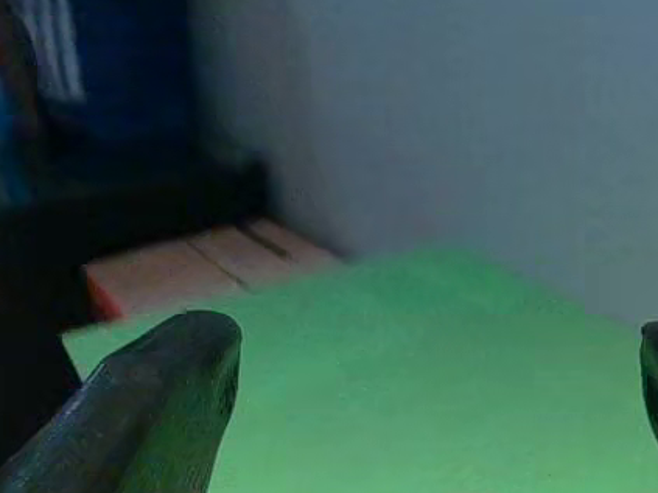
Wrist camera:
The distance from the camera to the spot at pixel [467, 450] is 42.3 cm.
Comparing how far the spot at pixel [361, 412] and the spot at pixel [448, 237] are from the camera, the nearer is the spot at pixel [361, 412].
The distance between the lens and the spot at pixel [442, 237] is 77.5 cm.
